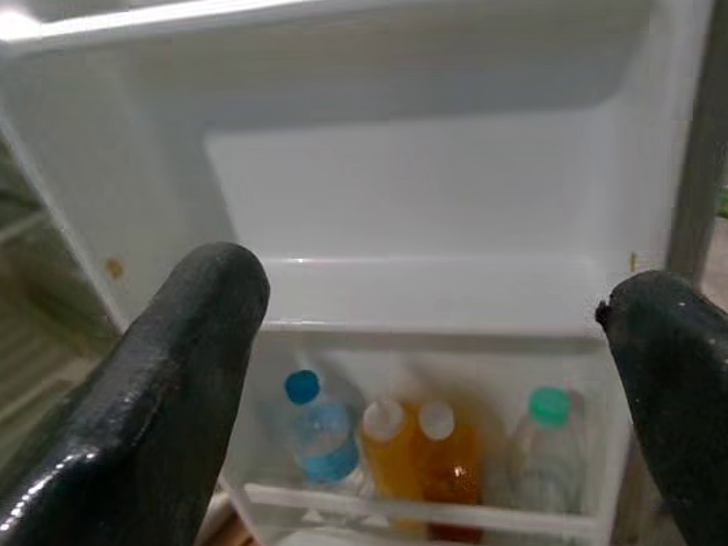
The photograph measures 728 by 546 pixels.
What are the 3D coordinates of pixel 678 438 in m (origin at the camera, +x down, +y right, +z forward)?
(0.024, 0.046, 0.077)

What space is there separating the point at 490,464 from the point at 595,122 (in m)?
0.319

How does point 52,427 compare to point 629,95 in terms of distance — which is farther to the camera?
point 629,95

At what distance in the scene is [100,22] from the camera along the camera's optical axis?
0.820 feet

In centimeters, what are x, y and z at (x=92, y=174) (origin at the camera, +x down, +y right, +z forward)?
(-5.9, -16.1, 33.0)

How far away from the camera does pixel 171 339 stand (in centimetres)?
7.0

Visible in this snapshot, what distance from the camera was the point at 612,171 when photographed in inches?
10.52

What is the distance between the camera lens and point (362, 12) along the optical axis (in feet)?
0.728

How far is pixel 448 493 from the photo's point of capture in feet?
1.534

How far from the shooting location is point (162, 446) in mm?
63

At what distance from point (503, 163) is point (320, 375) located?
256 mm

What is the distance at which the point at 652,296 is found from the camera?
0.086m

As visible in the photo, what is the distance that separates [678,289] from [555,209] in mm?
224

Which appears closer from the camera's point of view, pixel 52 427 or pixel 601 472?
pixel 52 427

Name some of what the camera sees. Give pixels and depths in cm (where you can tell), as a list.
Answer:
- green-capped bottle (545, 447): 43.0 cm
- blue-capped bottle (315, 428): 46.3 cm
- bottom door shelf (416, 516)

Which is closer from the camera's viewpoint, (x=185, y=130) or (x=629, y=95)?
(x=629, y=95)

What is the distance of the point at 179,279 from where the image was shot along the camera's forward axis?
0.085 metres

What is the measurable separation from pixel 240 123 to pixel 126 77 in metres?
0.069
